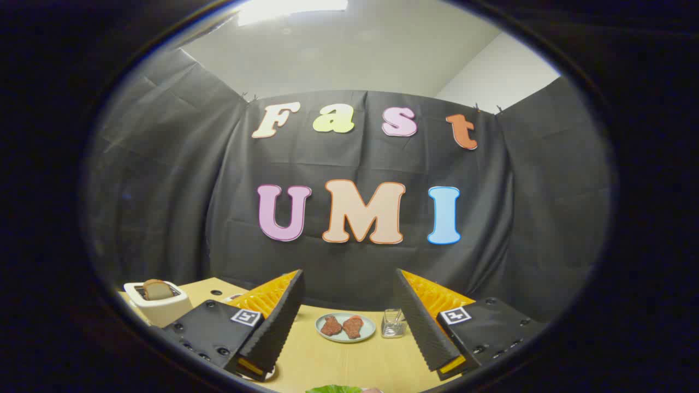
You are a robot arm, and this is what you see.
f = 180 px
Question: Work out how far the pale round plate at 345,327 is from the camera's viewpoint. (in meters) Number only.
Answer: 0.461

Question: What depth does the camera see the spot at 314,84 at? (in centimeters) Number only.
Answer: 166.7

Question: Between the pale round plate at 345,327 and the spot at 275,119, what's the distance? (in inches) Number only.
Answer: 51.6

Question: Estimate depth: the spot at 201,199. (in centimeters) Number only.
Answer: 75.4

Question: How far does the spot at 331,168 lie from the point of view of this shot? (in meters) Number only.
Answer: 0.871

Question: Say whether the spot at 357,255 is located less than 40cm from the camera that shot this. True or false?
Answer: False.

